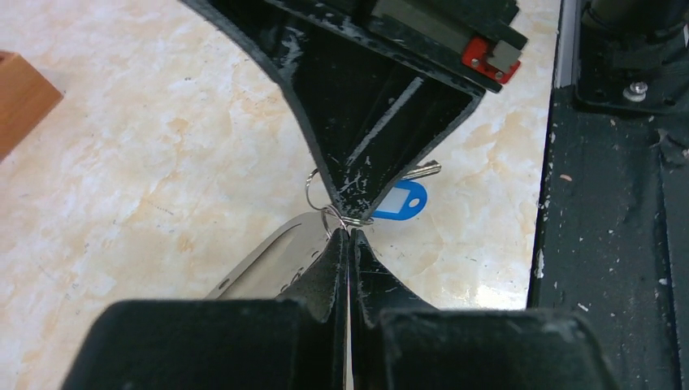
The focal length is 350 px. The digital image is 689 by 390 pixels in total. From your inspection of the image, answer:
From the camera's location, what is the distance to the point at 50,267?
0.763 ft

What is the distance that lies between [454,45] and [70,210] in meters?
0.290

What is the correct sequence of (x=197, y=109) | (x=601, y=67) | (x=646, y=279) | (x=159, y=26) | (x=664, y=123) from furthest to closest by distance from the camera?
(x=159, y=26) → (x=197, y=109) → (x=601, y=67) → (x=664, y=123) → (x=646, y=279)

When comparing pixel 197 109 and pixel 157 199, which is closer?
pixel 157 199

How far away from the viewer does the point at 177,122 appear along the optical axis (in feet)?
0.956

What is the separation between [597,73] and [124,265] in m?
0.354

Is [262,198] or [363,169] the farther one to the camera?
[262,198]

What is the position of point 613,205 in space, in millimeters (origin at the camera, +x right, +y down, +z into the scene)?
(157, 6, 206)

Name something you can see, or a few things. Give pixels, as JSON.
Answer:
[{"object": "key", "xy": [423, 171]}]

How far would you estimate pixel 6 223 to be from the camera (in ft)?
0.844

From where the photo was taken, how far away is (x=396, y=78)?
11.3 centimetres

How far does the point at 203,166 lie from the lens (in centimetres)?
26.3

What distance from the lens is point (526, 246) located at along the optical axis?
20.3cm

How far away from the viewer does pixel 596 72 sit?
0.253 meters

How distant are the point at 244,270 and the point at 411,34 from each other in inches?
6.85

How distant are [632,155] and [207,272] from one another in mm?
279

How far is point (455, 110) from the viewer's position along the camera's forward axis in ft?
0.388

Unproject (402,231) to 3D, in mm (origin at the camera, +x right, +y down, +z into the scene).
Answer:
(32, 22, 217)
